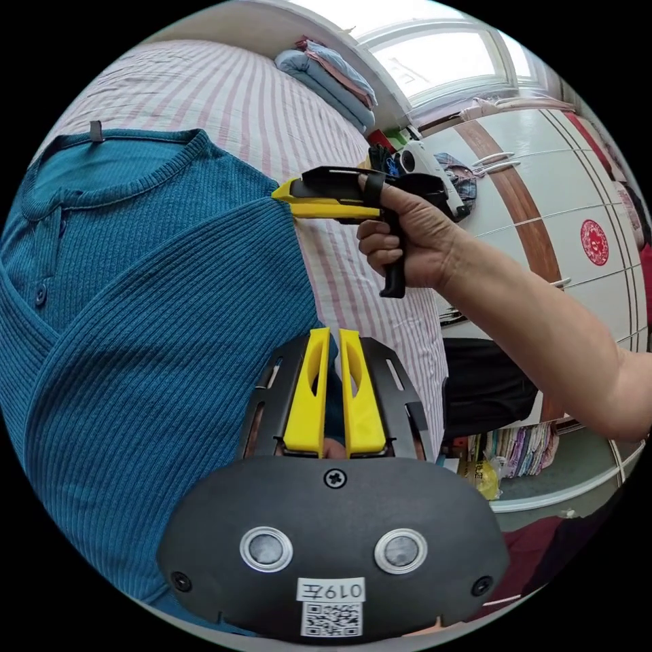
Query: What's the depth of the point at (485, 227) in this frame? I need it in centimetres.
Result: 99.3 cm
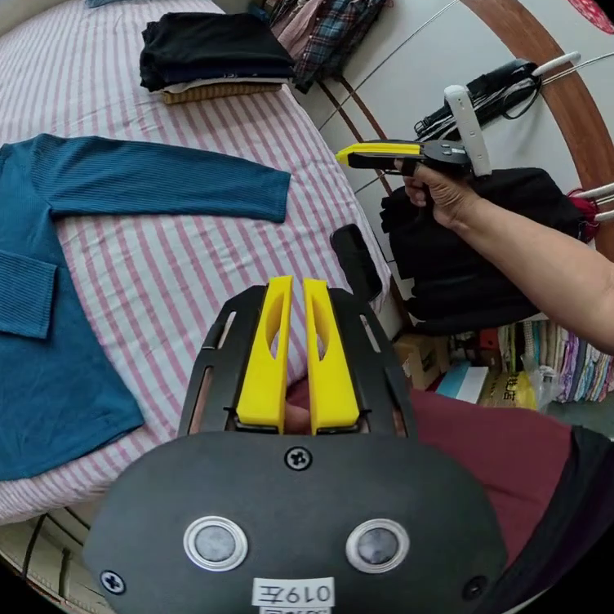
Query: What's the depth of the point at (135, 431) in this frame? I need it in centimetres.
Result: 32.1 cm
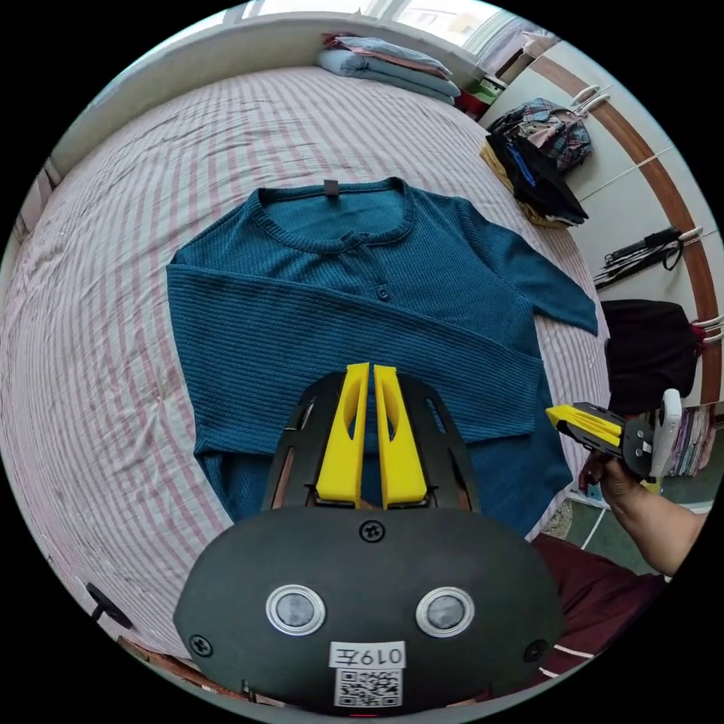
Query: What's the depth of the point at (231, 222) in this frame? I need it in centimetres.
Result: 22.4 cm
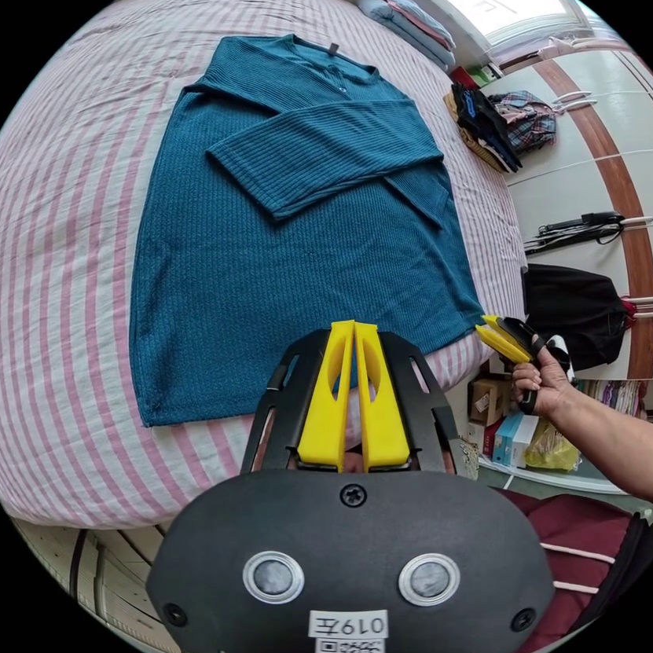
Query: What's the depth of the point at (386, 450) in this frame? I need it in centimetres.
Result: 6.2 cm
